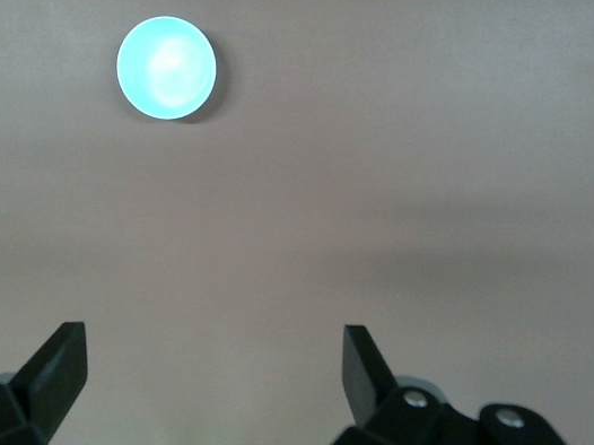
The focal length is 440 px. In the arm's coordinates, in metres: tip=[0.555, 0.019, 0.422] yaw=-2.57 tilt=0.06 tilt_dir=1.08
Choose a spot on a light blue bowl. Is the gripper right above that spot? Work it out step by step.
Light blue bowl: at (166, 58)
Going straight down, the gripper lands at: (254, 174)
Gap right in the image ≈ -0.111 m
Gap up in the image ≈ 0.150 m
Image right, in the arm's axes = (cos(yaw), sin(yaw)) = (cos(-2.57), sin(-2.57)) = (-0.841, -0.541)
Image up, in the arm's axes = (-sin(yaw), cos(yaw)) = (0.541, -0.841)
Move = gap right × image right + gap up × image up = -0.111 × (-0.841, -0.541) + 0.150 × (0.541, -0.841) = (0.175, -0.066) m
Goal = tip + move = (0.555, 0.019) + (0.175, -0.066) = (0.730, -0.047) m
Distance to move = √(0.175² + (-0.066)²) = 0.187 m
Lined up (within 0.02 m)? 0.187 ≥ 0.02, so no
